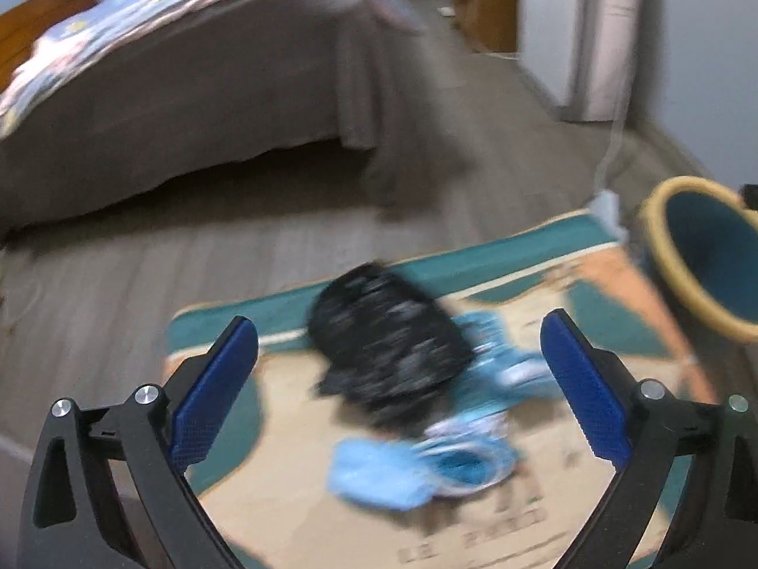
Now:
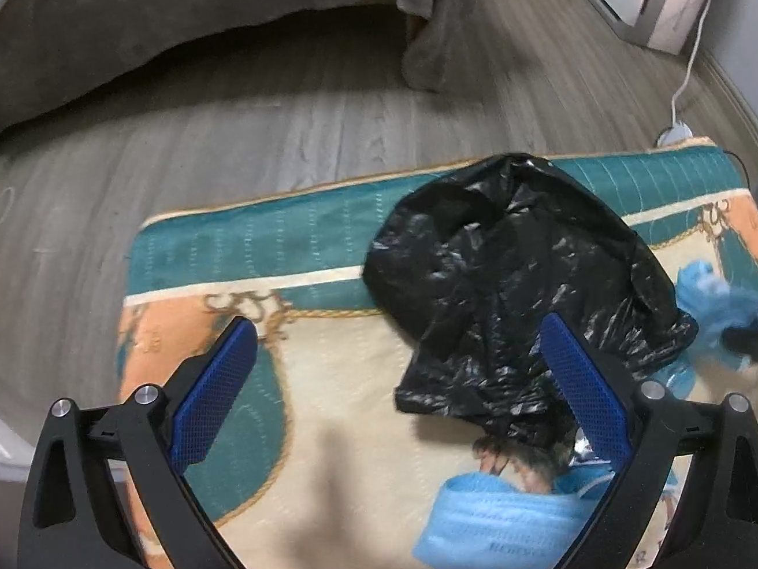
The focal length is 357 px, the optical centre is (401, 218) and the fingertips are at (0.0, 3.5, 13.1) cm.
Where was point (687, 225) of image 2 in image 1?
[530, 285]
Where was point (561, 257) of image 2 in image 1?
[397, 315]
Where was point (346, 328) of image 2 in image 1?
[299, 361]
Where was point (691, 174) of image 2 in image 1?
[546, 244]
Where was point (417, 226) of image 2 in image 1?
[325, 306]
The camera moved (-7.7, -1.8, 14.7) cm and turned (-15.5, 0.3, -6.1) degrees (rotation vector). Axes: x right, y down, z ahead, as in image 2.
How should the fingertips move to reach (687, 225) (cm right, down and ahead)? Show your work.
Match in image 1: (530, 285)
Lens distortion: too large to triangulate
Depth ≈ 19.2 cm
Right of the camera ≈ 20.3 cm
Down from the camera ≈ 0.5 cm
Offset = (right, down, depth) - fingertips = (20.3, 0.5, 19.2) - (0.0, 3.5, 13.1) = (20.3, -3.0, 6.1) cm
Between the fingers? no
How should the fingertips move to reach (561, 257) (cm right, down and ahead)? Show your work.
Match in image 1: (397, 315)
Lens distortion: small
Corrected for the turn = (397, 315) rotated by (15.5, -0.3, 6.1) degrees = (390, 215)
Parallax in x = 390 - 561 = -171 px
Pixels from centre = 390 - 401 = -11 px
Depth = (focal length · move right - pixels from centre · move ahead) / parallax = (357 · (-7.7) - (-11) · 14.7) / (-171) = (-2748.9 - (-161.7)) / (-171) = -2587.2 / (-171) = 15.1 cm
Right of the camera ≈ 7.3 cm
Down from the camera ≈ 1.8 cm
Offset = (right, down, depth) - fingertips = (7.3, 1.8, 15.1) - (0.0, 3.5, 13.1) = (7.3, -1.7, 2.0) cm
Between the fingers? no
